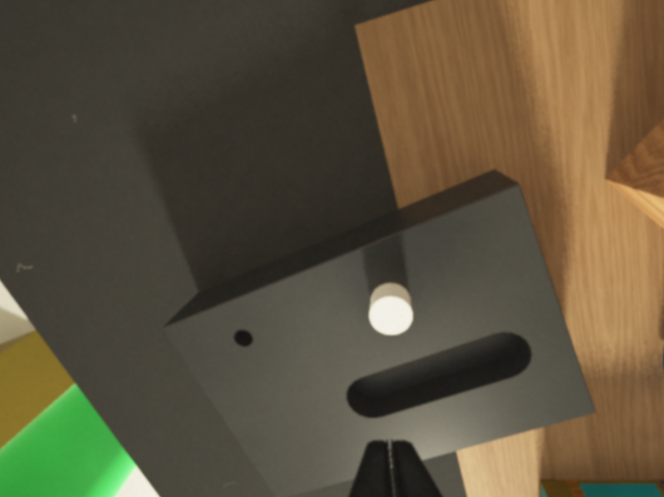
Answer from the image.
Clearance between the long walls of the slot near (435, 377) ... 2.2 cm
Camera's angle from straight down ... 21 deg
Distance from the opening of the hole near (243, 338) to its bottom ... 0.8 cm
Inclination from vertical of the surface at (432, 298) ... 90 deg
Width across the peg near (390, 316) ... 1.5 cm
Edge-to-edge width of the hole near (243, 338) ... 0.8 cm
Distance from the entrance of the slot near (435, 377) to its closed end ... 1.4 cm
